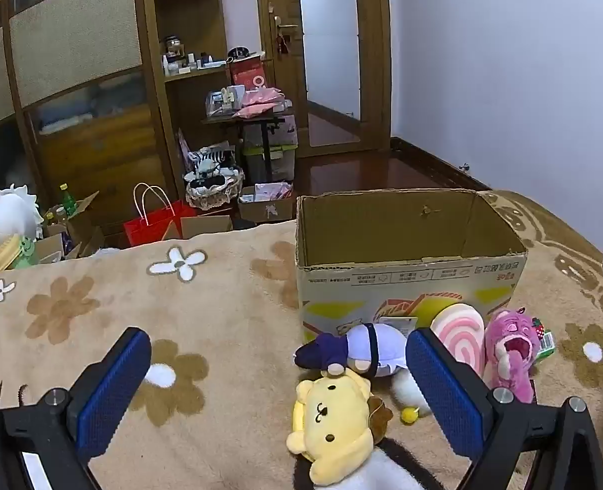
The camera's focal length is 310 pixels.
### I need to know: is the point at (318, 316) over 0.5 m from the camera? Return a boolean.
false

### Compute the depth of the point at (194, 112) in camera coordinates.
1.358 m

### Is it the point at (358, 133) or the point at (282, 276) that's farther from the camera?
the point at (358, 133)

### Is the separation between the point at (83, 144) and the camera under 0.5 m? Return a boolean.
false

